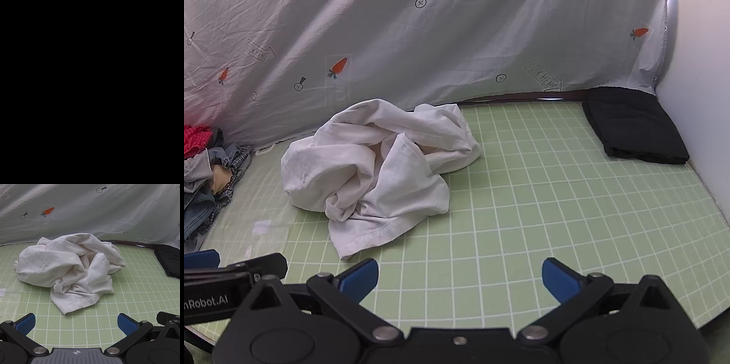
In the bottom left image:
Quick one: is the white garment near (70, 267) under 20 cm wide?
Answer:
no
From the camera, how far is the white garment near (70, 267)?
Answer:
38.2 cm
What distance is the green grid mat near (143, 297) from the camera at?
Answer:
43.0 cm
